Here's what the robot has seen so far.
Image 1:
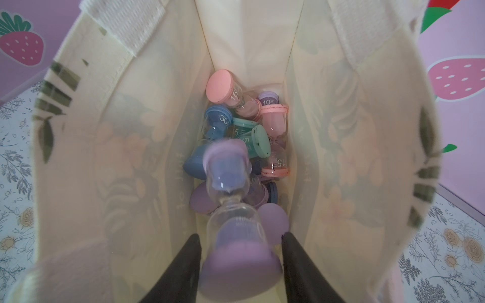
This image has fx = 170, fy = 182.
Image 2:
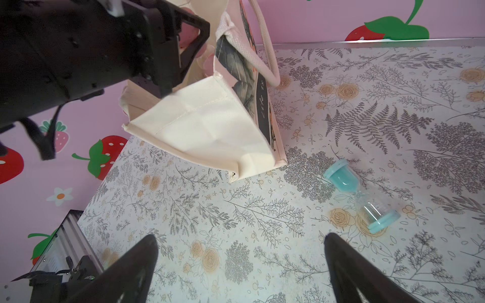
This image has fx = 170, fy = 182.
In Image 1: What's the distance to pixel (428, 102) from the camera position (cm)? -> Depth: 6.5 cm.
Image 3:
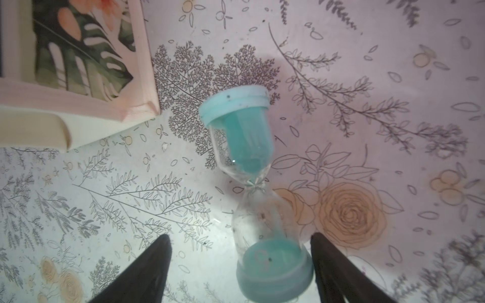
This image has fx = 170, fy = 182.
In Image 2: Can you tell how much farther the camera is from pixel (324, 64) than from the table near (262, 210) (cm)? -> It's 7.2 cm farther away.
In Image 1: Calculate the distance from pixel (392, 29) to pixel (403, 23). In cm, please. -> It's about 0.4 cm.
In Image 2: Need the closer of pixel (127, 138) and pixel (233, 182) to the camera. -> Pixel (233, 182), by the look of it.
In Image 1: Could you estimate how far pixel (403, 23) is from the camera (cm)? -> Around 7.3 cm.
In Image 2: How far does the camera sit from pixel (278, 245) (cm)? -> About 30.1 cm.
